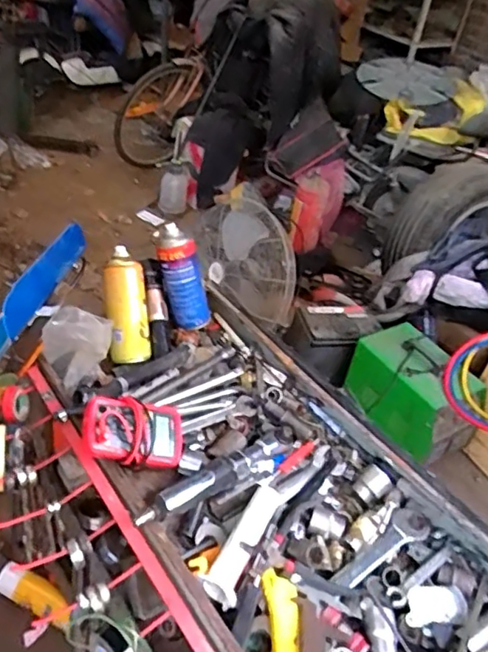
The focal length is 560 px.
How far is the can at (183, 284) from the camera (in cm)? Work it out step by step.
Opposite edges: (170, 222), (194, 331)
True size ≈ 18.8 cm
Apparent size = sqrt((194 - 170)^2 + (331 - 222)^2) = 112 px
Depth = focal length * true size / apparent size = 560 * 18.8 / 112 = 94.0 cm
